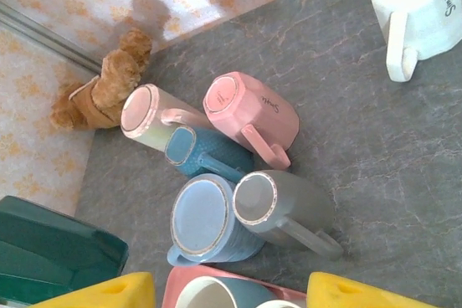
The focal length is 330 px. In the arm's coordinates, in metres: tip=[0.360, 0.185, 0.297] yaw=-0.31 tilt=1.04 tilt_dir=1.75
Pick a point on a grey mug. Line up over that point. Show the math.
Grey mug: at (282, 210)
Spot straight below the gripper: (425, 299)
Error right in the image ~ -0.084 m
Error up in the image ~ 0.077 m
Image right, in the arm's axes = (cos(yaw), sin(yaw)) = (cos(-0.31), sin(-0.31)) = (0.952, -0.305)
Image up, in the arm's axes = (-sin(yaw), cos(yaw)) = (0.305, 0.952)
Move = error right * image right + error up * image up = -0.084 * (0.952, -0.305) + 0.077 * (0.305, 0.952) = (-0.056, 0.099) m
Goal = tip + move = (0.360, 0.185) + (-0.056, 0.099) = (0.304, 0.284) m
Length of the move = sqrt((-0.056)**2 + 0.099**2) = 0.114 m
Lined up already (within 0.02 m)? 0.114 >= 0.02, so no
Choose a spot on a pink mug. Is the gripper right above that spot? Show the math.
Pink mug: at (248, 110)
Spot straight below the gripper: (425, 299)
Error right in the image ~ -0.116 m
Error up in the image ~ 0.196 m
Image right, in the arm's axes = (cos(yaw), sin(yaw)) = (cos(-0.31), sin(-0.31)) = (0.952, -0.305)
Image up, in the arm's axes = (-sin(yaw), cos(yaw)) = (0.305, 0.952)
Move = error right * image right + error up * image up = -0.116 * (0.952, -0.305) + 0.196 * (0.305, 0.952) = (-0.051, 0.222) m
Goal = tip + move = (0.360, 0.185) + (-0.051, 0.222) = (0.309, 0.407) m
Length of the move = sqrt((-0.051)**2 + 0.222**2) = 0.228 m
Lined up (within 0.02 m)? 0.228 >= 0.02, so no
